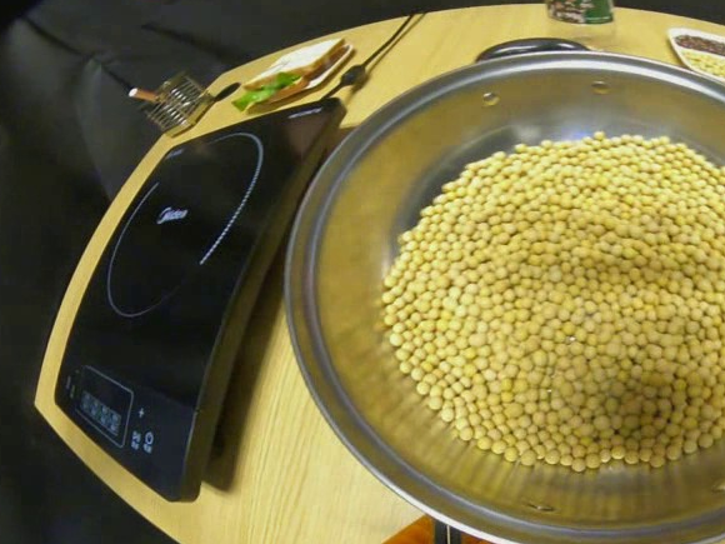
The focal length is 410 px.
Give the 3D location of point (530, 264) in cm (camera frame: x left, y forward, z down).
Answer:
(-8.3, 18.8, -0.6)

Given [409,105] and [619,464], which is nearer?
[619,464]

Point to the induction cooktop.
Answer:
(179,261)

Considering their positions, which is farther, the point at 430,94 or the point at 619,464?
the point at 430,94

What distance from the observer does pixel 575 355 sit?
15.3 cm

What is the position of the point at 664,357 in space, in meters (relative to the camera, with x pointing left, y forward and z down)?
(-0.130, 0.134, 0.037)

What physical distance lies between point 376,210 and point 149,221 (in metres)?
0.23

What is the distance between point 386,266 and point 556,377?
11.3cm

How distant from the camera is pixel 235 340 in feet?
0.74

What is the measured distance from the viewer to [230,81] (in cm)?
62.7

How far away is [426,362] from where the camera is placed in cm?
18.4

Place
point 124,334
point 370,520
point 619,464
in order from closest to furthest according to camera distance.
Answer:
point 619,464, point 370,520, point 124,334

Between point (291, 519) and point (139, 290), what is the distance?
0.21m

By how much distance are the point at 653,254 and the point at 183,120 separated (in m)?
0.63

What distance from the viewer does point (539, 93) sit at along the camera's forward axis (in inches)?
7.96

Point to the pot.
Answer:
(341, 261)

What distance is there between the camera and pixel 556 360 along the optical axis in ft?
0.51

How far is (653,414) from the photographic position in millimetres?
124

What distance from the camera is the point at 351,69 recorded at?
0.39 m
